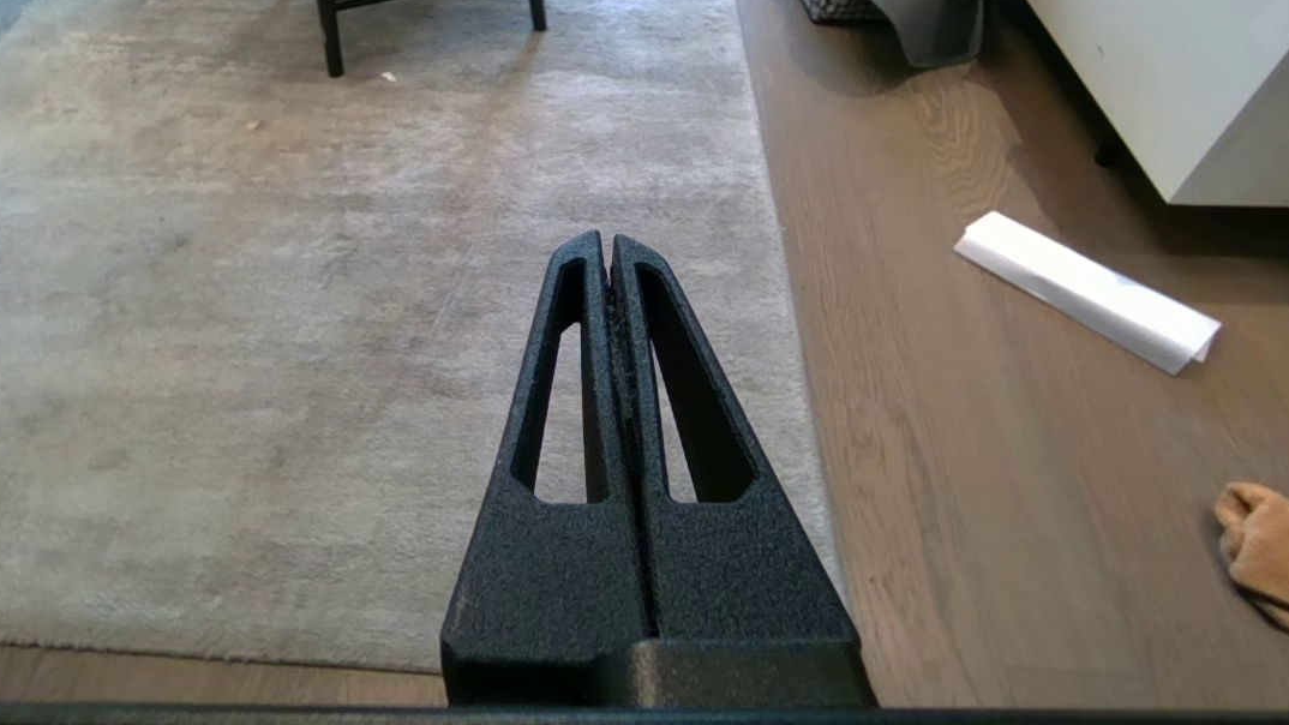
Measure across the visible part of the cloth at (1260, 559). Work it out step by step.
Actual span: about 12.0 cm
Endpoints: (1260, 485), (1260, 609)
Span in pixels = 609 - 485 = 124 px
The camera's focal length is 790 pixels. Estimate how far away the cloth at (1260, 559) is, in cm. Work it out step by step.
Distance from the camera = focal length * actual span / span in pixels = 790 * 12.0 / 124 = 76.5 cm
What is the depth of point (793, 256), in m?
1.084
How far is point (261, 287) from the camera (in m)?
1.060
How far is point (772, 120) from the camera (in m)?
1.285
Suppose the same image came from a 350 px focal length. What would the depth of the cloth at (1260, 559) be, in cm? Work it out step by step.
Distance from the camera = focal length * actual span / span in pixels = 350 * 12.0 / 124 = 33.9 cm
